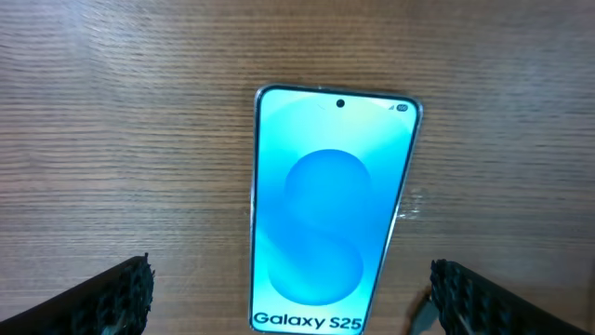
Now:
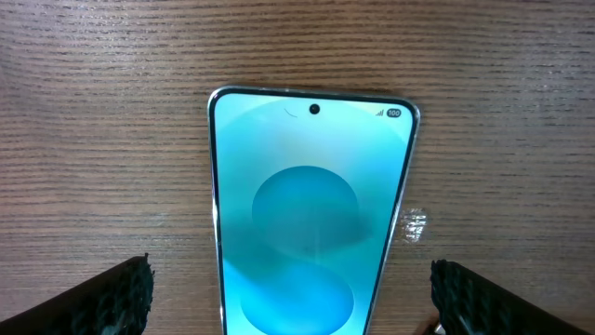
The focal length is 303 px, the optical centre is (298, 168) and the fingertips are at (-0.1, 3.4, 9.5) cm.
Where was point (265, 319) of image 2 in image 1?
[289, 287]
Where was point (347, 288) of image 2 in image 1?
[358, 257]
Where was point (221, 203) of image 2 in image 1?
[259, 180]
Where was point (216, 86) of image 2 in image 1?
[260, 83]
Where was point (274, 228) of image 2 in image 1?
[302, 203]
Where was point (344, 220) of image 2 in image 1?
[359, 197]
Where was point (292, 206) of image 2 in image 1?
[318, 183]
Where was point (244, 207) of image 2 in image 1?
[278, 184]
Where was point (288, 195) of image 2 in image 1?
[315, 175]
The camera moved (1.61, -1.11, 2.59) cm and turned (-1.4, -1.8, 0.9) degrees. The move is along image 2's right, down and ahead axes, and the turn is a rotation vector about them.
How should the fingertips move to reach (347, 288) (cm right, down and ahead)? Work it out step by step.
In image 1: (358, 257)
Lens distortion: small
With the camera's turn undone = (358, 257) rotated by (1.4, 1.8, -0.9) degrees = (369, 249)
Parallax in y = 249 - 288 = -39 px
Pixels from centre = 249 - 168 = 81 px
Depth = (focal length * move down - pixels from centre * move ahead) / parallax = (303 * (-1.11) - 81 * 2.59) / (-39) = (-336.33 - 209.79) / (-39) = -546.12 / (-39) = 14.0 cm
Right of the camera = (x - centre x) * depth / focal length = (347 - 298) * 14.0 / 303 = 2.3 cm
Down from the camera = (y - centre y) * depth / focal length = (288 - 168) * 14.0 / 303 = 5.5 cm
Offset = (right, down, depth) - fingertips = (2.3, 5.5, 14.0) - (-0.1, 3.4, 9.5) = (2.4, 2.1, 4.5) cm
Would closing now pinch that exact spot? no
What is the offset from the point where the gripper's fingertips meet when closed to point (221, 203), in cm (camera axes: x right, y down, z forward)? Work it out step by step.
In image 1: (259, 180)
Lens distortion: small
With the camera's turn undone = (259, 180) rotated by (1.4, 1.8, -0.9) degrees = (269, 173)
Parallax in x = 269 - 221 = 48 px
Pixels from centre = 269 - 298 = -29 px
Depth = (focal length * move right - pixels from centre * move ahead) / parallax = (303 * 1.61 - (-29) * 2.59) / 48 = (487.83 - (-75.11)) / 48 = 562.94 / 48 = 11.7 cm
Right of the camera = (x - centre x) * depth / focal length = (221 - 298) * 11.7 / 303 = -3.0 cm
Down from the camera = (y - centre y) * depth / focal length = (203 - 168) * 11.7 / 303 = 1.4 cm
Offset = (right, down, depth) - fingertips = (-3.0, 1.4, 11.7) - (-0.1, 3.4, 9.5) = (-2.9, -2.0, 2.2) cm
Would closing now pinch that exact spot? no
